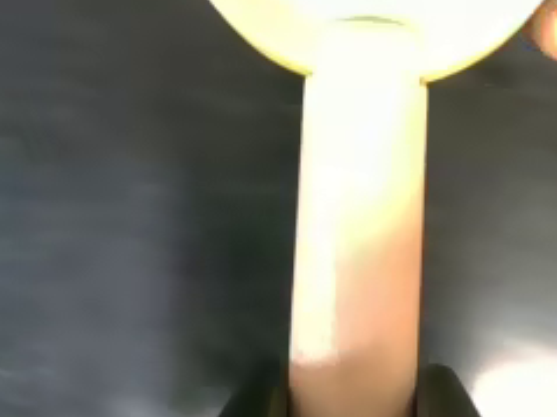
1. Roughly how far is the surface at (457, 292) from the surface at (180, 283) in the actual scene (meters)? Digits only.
0.057
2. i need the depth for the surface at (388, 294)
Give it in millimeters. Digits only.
89
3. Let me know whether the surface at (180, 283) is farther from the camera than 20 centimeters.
no
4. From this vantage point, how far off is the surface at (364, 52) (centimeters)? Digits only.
8.6
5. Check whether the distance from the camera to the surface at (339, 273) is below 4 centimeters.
no
